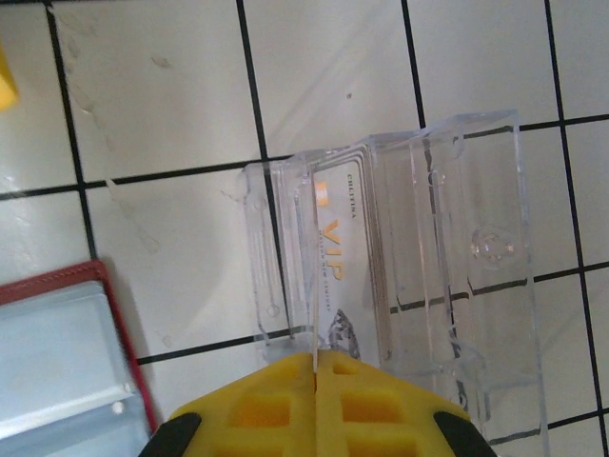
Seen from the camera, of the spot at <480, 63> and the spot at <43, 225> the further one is the spot at <480, 63>.
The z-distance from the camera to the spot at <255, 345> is 0.22 m.
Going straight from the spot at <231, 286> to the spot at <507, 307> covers 0.18 m.
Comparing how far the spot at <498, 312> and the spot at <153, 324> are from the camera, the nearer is the spot at <153, 324>.
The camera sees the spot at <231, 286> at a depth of 0.21 m.
